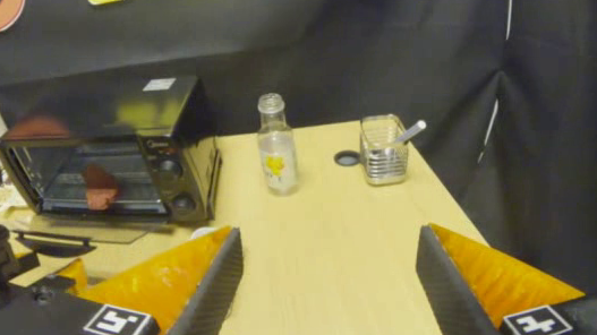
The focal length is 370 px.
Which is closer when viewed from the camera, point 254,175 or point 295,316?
point 295,316

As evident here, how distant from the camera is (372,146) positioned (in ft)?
1.999

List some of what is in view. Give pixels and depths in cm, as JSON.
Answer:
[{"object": "oven", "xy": [108, 153], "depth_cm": 48.1}]

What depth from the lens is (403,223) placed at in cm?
54.5

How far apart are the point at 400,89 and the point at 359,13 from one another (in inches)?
10.27

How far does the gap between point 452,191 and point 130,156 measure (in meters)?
1.039

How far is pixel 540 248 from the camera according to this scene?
86.9cm

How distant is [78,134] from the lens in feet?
1.529

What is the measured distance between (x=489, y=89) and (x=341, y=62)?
0.478 metres

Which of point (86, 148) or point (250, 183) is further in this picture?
point (250, 183)

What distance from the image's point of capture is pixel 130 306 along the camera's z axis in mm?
94

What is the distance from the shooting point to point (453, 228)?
20.54 inches

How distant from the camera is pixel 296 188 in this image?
0.643 m

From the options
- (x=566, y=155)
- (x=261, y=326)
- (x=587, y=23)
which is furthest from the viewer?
(x=566, y=155)

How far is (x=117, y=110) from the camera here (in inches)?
20.76

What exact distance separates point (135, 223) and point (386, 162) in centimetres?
44.5

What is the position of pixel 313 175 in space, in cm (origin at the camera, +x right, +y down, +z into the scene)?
(2.7, 1.9, 68.0)

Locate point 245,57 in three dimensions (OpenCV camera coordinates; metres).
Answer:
(-0.130, -0.292, 0.811)
